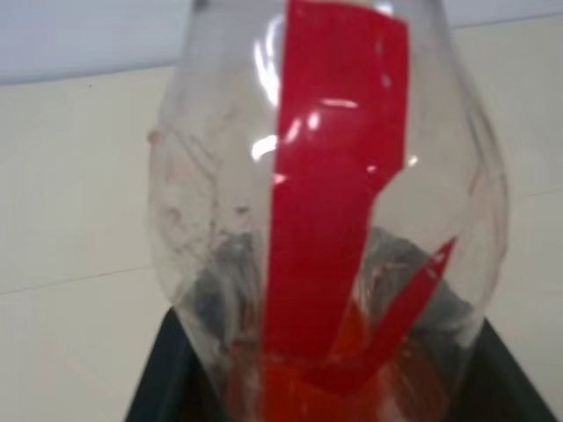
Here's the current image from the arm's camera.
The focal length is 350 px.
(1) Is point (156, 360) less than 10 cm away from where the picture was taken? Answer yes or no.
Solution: yes
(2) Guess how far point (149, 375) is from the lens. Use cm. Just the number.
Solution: 6.6
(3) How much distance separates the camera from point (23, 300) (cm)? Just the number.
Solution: 22.3
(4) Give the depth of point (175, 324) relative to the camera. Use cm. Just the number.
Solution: 6.7
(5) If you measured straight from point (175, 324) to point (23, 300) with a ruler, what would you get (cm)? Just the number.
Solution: 21.7
